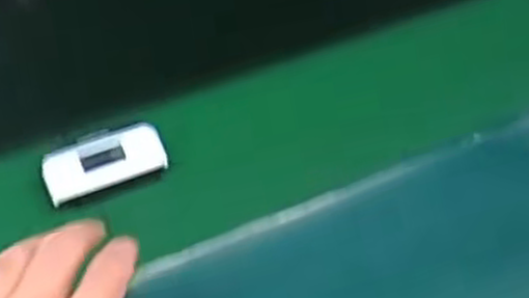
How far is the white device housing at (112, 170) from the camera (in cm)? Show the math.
Edges: (43, 183), (162, 141)
Physical size ~ 8.2 cm
Size in the image = sqrt((162 - 43)**2 + (183 - 141)**2) = 126 px
Focal length ~ 810 px
Depth = focal length * physical size / size in the image = 810 * 8.2 / 126 = 52.7 cm
